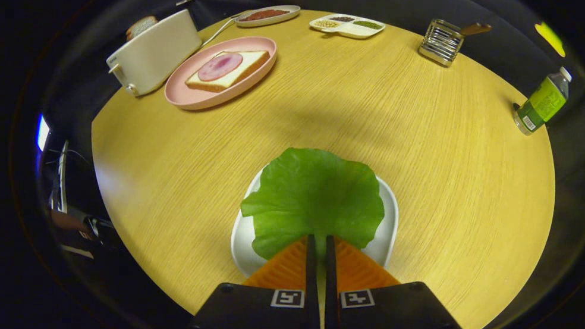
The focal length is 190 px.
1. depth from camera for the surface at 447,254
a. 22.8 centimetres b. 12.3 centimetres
b
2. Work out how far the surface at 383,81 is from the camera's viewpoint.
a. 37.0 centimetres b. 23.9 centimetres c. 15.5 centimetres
b
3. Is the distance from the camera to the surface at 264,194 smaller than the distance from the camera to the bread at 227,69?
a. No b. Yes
b
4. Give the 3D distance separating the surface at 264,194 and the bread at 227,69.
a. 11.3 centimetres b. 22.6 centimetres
b
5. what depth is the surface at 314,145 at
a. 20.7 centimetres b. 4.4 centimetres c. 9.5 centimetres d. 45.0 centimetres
a
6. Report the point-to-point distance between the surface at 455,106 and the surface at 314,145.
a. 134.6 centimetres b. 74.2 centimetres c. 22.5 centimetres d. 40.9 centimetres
c
